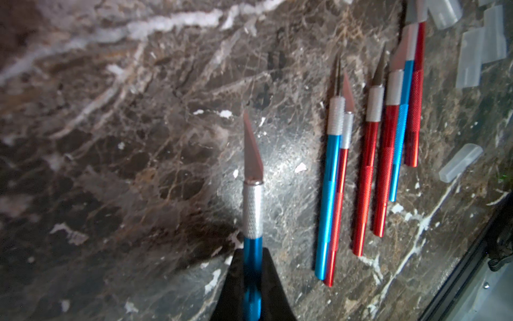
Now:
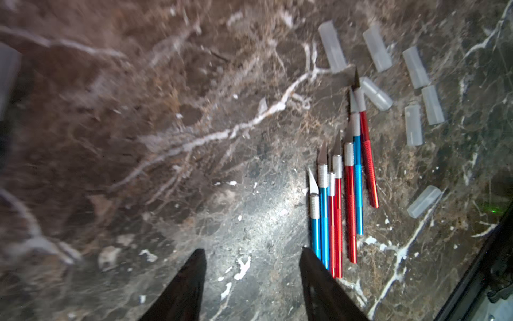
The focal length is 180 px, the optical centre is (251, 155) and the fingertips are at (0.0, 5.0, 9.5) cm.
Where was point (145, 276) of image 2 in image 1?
[66, 269]
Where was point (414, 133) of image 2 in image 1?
[470, 68]
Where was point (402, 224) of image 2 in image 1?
[431, 190]
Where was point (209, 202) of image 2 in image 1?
[184, 144]
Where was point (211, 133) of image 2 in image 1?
[187, 11]
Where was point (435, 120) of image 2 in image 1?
[494, 55]
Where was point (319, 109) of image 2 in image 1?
[365, 9]
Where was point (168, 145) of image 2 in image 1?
[93, 18]
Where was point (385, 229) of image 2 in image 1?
[414, 195]
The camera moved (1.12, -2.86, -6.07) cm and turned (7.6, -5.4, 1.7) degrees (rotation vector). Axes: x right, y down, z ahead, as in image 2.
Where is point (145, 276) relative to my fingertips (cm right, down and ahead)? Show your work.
Match in image 1: (66, 269)
Lens distortion: small
Corrected for the turn = (66, 269) rotated by (-7.6, 5.4, -1.7) degrees = (86, 299)
Disparity in x = 86 - 145 = -59 px
Pixels from centre = 86 - 251 = -165 px
Depth = (focal length * move right - pixels from centre * move ahead) / disparity = (180 * 1.12 - (-165) * (-6.07)) / (-59) = (201.6 - 1001.55) / (-59) = -799.95 / (-59) = 13.6 cm
Right of the camera ≈ -8.1 cm
Down from the camera ≈ 8.6 cm
Offset = (right, down, depth) - fingertips = (-8.1, 8.6, 13.6) - (0.0, 5.0, 9.5) = (-8.1, 3.6, 4.1) cm
Would the fingertips close on that exact spot? no
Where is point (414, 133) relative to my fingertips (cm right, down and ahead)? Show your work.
Match in image 1: (470, 68)
Lens distortion: small
Corrected for the turn = (470, 68) rotated by (-7.6, 5.4, -1.7) degrees = (499, 80)
Disparity in x = 499 - 414 = 85 px
Pixels from centre = 499 - 251 = 248 px
Depth = (focal length * move right - pixels from centre * move ahead) / disparity = (180 * 1.12 - 248 * (-6.07)) / 85 = (201.6 - (-1505.36)) / 85 = 1706.96 / 85 = 20.1 cm
Right of the camera = (x - centre x) * depth / focal length = (414 - 251) * 20.1 / 180 = 18.2 cm
Down from the camera = (y - centre y) * depth / focal length = (133 - 155) * 20.1 / 180 = -2.5 cm
Offset = (right, down, depth) - fingertips = (18.2, -2.5, 20.1) - (0.0, 5.0, 9.5) = (18.2, -7.5, 10.6) cm
Would the fingertips close on that exact spot? no
